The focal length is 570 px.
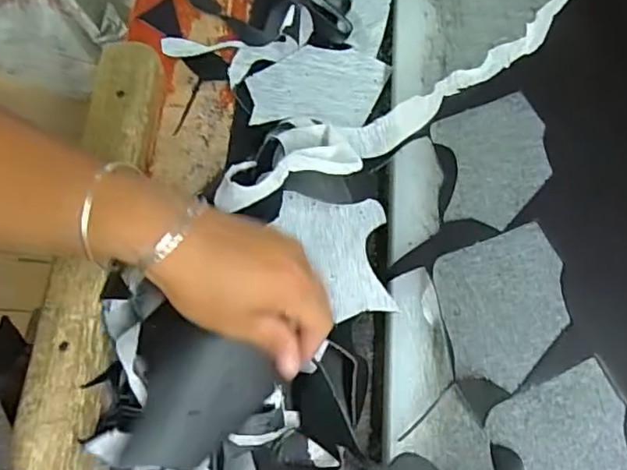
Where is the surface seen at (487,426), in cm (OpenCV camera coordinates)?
(12.2, 13.4, 39.2)

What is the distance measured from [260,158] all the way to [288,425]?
0.21 meters

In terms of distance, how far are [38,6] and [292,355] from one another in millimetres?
1126

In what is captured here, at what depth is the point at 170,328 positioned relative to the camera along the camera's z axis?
0.39 m

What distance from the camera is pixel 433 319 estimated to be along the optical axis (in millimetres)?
415

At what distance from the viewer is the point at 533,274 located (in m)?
0.43

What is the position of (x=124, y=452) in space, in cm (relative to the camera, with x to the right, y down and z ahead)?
(-11.2, 13.0, 35.7)

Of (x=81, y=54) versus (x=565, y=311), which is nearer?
(x=565, y=311)

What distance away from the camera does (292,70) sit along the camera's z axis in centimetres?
52.5

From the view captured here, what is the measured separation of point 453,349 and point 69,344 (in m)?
0.26

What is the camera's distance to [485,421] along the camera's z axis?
1.290 ft

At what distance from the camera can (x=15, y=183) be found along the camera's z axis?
32.6 cm

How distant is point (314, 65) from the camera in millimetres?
530

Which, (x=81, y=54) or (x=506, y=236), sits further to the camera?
(x=81, y=54)

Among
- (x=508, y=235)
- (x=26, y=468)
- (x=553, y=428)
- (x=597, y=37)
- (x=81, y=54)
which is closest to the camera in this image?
(x=26, y=468)

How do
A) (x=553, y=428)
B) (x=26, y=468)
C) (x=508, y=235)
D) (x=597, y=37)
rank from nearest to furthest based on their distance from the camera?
(x=26, y=468) → (x=553, y=428) → (x=508, y=235) → (x=597, y=37)

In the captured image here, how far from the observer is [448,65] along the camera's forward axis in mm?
507

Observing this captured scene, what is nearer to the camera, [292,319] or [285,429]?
[292,319]

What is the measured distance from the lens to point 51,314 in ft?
1.27

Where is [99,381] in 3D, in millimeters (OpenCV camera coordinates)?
(-141, 97, 396)

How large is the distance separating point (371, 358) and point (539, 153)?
22.3 centimetres

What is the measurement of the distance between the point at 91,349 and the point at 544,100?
408 millimetres

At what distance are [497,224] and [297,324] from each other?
0.635 feet
